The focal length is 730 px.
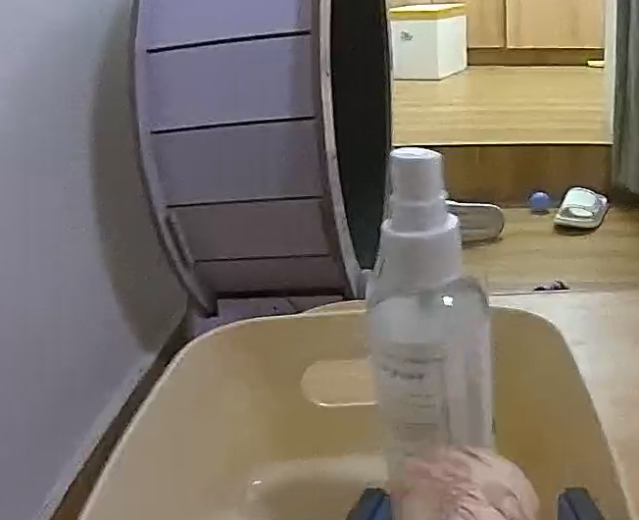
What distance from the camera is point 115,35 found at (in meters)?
1.17

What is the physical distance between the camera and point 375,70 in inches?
64.55

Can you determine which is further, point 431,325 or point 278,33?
point 278,33

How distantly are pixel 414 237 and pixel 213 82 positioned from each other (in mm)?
823

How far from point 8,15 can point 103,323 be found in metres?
0.51

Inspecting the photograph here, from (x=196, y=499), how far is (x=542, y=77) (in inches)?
120.61

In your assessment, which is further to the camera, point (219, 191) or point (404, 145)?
point (404, 145)

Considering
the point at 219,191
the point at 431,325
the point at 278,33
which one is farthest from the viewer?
the point at 219,191

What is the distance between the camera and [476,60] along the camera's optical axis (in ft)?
11.25

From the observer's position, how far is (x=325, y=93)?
0.96 metres

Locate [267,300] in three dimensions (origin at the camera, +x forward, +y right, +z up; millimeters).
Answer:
(1208, -87, -66)

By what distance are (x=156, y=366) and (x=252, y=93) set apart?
0.56 m

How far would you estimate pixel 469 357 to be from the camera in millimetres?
212

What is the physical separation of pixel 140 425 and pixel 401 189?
0.11m

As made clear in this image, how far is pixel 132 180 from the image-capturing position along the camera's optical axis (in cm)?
125.5

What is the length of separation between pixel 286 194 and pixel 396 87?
2083 mm

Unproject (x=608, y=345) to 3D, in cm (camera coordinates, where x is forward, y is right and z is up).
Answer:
(35.3, 14.7, -4.3)

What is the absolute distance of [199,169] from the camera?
3.360 feet

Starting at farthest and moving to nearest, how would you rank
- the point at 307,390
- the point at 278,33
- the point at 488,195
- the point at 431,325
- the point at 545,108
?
the point at 545,108 > the point at 488,195 > the point at 278,33 > the point at 307,390 > the point at 431,325

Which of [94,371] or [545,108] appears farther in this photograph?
[545,108]

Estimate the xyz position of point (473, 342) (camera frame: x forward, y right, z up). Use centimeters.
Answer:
(21.2, 4.6, -2.4)

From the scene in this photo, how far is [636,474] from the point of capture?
261mm

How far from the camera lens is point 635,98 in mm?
1795
